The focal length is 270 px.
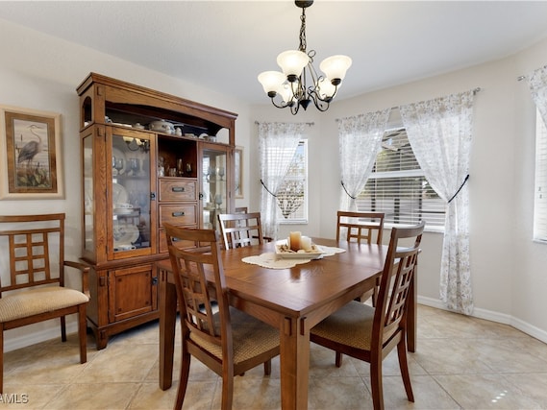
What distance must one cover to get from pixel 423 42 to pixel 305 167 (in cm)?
197

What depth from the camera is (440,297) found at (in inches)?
114

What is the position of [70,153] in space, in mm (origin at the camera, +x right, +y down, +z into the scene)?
(-1757, -448, 2269)

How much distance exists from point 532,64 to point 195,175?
3203 mm

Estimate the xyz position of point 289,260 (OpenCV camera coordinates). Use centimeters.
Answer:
(10, 36, 172)

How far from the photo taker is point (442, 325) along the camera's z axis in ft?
8.28

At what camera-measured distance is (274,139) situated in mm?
3733

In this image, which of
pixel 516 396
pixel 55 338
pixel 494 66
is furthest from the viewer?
pixel 494 66

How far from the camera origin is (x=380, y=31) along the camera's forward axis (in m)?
2.14

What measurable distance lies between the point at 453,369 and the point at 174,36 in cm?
330

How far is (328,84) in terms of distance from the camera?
6.06 ft

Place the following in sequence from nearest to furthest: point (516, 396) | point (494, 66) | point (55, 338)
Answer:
point (516, 396) → point (55, 338) → point (494, 66)

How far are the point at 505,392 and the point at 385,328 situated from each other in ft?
3.44

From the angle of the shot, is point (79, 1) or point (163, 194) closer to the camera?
point (79, 1)

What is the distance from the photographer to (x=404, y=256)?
1.28 m

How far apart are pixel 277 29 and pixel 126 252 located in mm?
2189

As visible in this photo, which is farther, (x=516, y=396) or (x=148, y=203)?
(x=148, y=203)

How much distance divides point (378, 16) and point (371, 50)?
18.9 inches

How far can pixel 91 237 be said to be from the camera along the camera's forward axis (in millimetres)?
2147

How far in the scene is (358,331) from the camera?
4.68 ft

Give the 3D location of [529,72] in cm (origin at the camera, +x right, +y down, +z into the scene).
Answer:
(221, -115, 235)

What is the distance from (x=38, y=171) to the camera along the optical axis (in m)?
2.12
